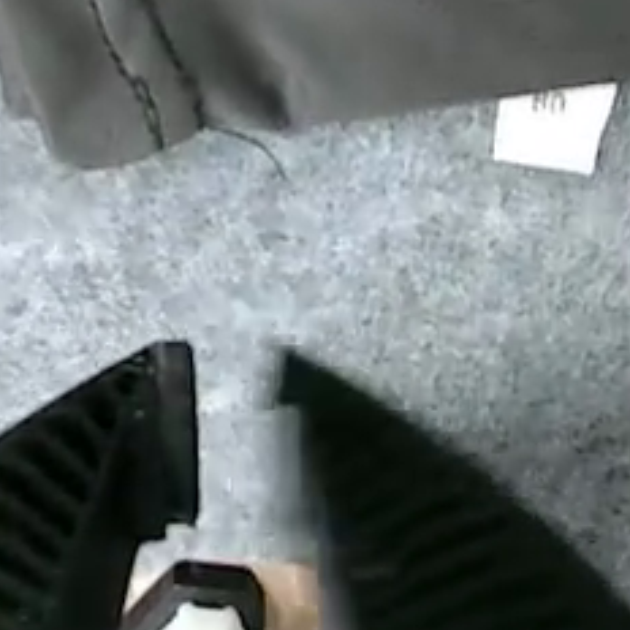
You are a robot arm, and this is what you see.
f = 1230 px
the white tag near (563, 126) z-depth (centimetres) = 18
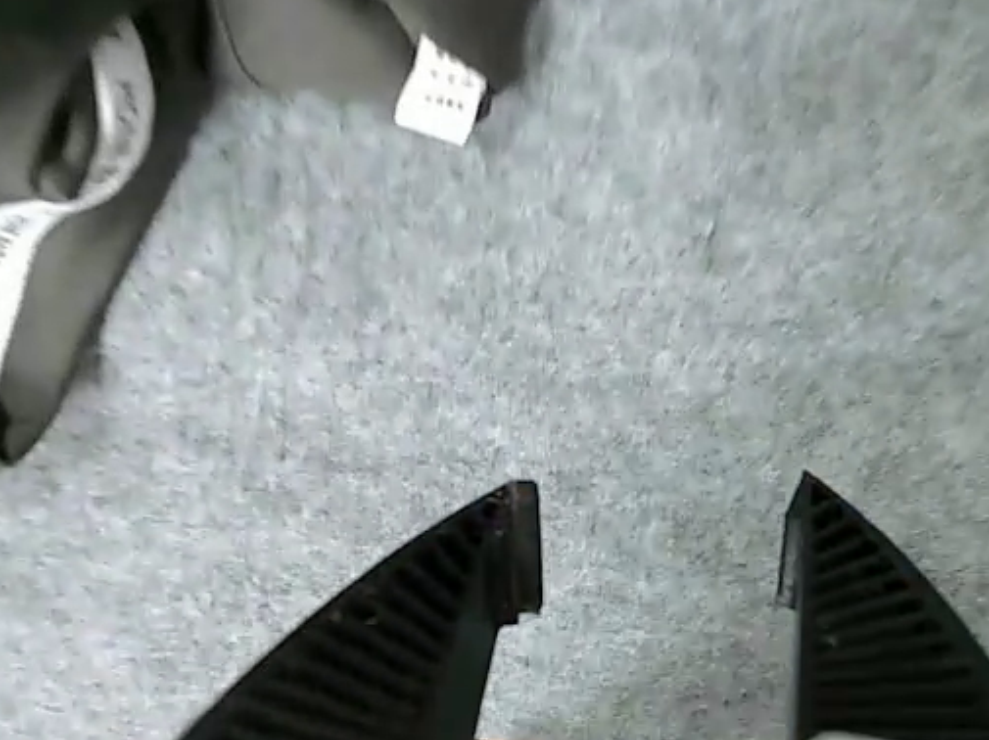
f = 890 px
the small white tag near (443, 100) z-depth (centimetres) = 15
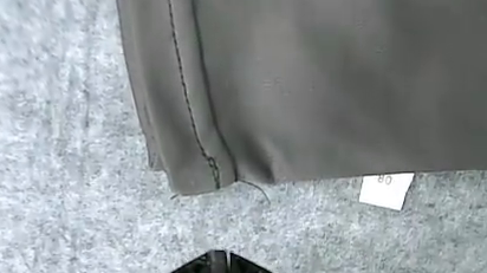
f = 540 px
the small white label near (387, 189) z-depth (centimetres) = 19
